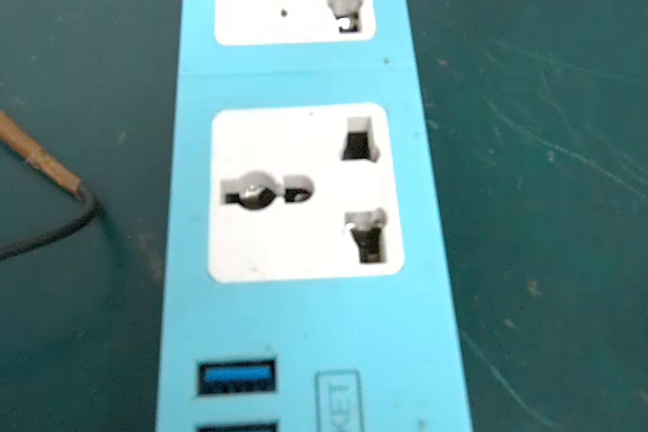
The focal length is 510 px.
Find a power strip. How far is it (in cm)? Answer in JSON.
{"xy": [315, 319], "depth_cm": 7.9}
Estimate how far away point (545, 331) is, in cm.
11.1
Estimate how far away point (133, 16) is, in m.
0.14
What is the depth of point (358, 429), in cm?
7.3
